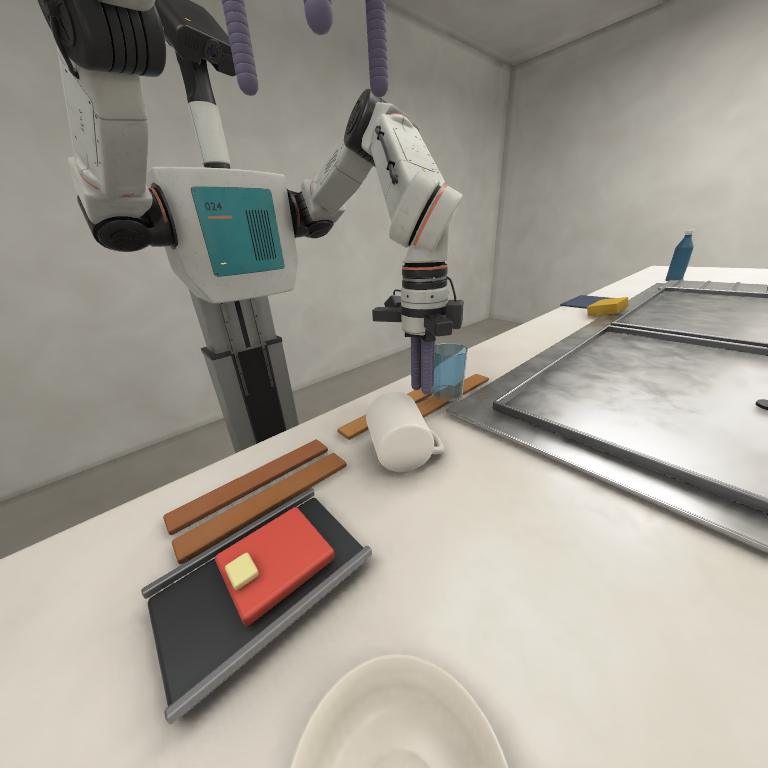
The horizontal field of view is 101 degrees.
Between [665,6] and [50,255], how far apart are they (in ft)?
15.175

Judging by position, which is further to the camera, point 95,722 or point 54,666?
point 54,666

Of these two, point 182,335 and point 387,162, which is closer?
point 387,162

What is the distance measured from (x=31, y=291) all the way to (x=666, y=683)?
247.4cm

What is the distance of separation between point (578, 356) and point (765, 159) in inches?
131.19

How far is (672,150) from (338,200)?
355.3 centimetres

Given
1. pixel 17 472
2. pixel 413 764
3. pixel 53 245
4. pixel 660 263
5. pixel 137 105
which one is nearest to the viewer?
pixel 413 764

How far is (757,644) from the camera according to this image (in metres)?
0.247

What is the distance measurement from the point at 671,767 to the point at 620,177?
4138 mm

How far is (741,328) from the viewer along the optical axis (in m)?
0.864

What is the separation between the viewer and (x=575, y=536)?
13.40 inches

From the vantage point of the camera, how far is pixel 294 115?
2.126 metres

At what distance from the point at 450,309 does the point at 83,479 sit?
2420 millimetres

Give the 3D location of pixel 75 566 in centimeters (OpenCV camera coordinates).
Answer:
(-33.4, 19.8, 34.2)

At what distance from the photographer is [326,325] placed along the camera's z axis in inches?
109.05

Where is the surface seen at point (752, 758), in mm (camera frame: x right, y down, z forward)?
(229, 233, 196)

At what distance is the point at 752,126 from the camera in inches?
93.45

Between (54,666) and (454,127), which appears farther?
(454,127)

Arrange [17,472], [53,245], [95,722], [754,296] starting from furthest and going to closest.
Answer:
[17,472] > [53,245] > [754,296] > [95,722]

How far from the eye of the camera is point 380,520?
374 millimetres

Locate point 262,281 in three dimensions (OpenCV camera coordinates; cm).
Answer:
(-33.2, -28.0, 86.2)

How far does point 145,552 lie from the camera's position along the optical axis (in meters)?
0.353

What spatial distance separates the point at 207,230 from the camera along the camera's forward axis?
0.749 metres
